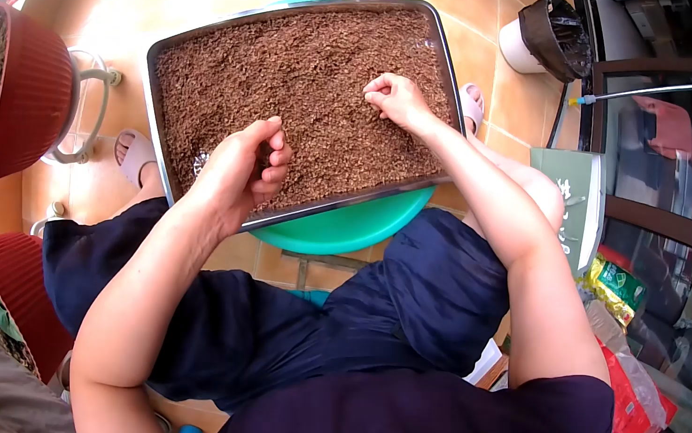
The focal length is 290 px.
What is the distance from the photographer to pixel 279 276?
728mm

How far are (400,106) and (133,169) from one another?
0.587m

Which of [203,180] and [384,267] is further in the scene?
[384,267]

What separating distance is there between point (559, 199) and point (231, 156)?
439 millimetres

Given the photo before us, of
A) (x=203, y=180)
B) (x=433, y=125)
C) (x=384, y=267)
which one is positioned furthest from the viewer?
(x=384, y=267)

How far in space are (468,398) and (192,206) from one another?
0.314m

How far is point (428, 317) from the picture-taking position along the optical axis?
417 millimetres

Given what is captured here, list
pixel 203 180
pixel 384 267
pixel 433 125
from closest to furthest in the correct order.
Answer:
pixel 203 180, pixel 433 125, pixel 384 267

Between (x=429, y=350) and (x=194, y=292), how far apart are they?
1.131 feet

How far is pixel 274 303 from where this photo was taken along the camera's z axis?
0.466 m

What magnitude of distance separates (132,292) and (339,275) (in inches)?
23.90

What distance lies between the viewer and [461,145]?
34.8 centimetres

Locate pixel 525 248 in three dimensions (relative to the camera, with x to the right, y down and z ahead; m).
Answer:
(0.218, 0.038, 0.299)

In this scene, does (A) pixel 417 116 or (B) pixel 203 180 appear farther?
(A) pixel 417 116

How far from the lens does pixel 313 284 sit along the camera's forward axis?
780mm

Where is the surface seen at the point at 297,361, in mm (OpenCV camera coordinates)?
(-64, 203, 366)

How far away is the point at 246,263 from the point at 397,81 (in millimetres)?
550

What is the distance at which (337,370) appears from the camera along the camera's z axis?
0.331 metres

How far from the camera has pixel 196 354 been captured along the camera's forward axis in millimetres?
283

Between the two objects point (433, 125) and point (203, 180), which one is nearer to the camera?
point (203, 180)

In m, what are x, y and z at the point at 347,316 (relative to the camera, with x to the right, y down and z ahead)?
(0.005, 0.169, 0.472)

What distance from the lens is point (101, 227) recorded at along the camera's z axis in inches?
11.15

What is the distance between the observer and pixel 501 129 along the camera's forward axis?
0.835 m
